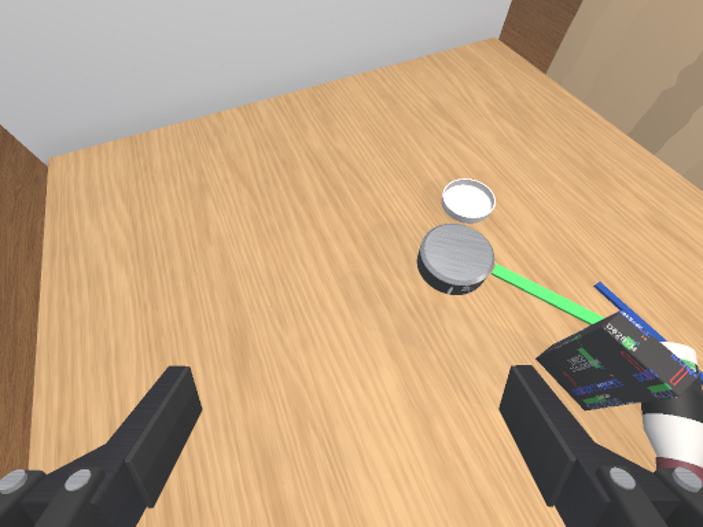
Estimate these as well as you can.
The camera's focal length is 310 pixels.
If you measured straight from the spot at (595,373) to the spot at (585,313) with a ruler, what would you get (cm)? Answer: 11 cm
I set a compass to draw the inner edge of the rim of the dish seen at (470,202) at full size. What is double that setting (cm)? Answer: 7 cm
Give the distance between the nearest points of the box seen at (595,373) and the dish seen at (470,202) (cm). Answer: 17 cm
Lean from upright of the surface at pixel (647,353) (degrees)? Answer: 90°
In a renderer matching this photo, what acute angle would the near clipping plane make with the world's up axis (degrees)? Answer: 60°
